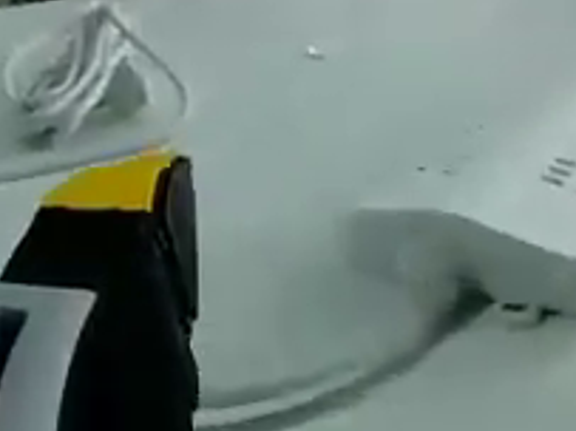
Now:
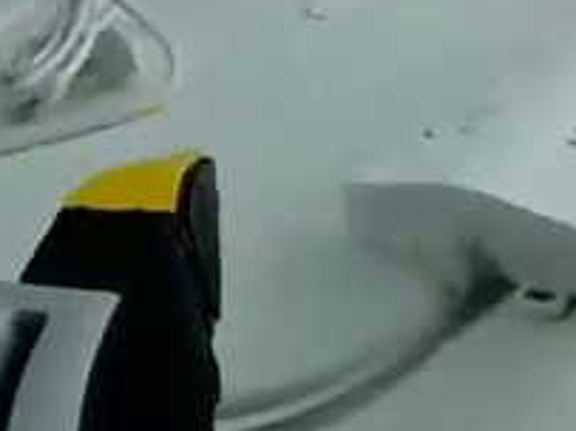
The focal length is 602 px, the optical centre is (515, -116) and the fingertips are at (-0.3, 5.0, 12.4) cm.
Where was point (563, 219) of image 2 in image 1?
[535, 242]
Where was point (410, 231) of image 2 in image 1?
[398, 252]
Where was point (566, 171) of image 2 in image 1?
[539, 203]
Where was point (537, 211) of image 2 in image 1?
[513, 234]
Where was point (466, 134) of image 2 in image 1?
[449, 175]
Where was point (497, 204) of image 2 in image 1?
[478, 227]
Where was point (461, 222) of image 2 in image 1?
[444, 243]
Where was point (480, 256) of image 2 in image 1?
[462, 273]
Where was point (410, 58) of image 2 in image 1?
[402, 100]
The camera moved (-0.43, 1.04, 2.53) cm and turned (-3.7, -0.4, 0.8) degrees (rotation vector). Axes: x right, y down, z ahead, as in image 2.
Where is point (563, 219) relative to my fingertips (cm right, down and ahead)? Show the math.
Same point in image 1: (535, 242)
Lens distortion: too large to triangulate
Depth ≈ 13.3 cm
Right of the camera ≈ 1.2 cm
Down from the camera ≈ 8.3 cm
Offset = (right, down, depth) - fingertips = (1.2, 8.3, 13.3) - (-0.3, 5.0, 12.4) = (1.5, 3.3, 0.9) cm
Between the fingers? no
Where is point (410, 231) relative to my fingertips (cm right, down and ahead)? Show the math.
Same point in image 1: (398, 252)
Lens distortion: too large to triangulate
Depth ≈ 15.7 cm
Right of the camera ≈ -3.2 cm
Down from the camera ≈ 10.4 cm
Offset = (right, down, depth) - fingertips = (-3.2, 10.4, 15.7) - (-0.3, 5.0, 12.4) = (-2.9, 5.4, 3.3) cm
Between the fingers? no
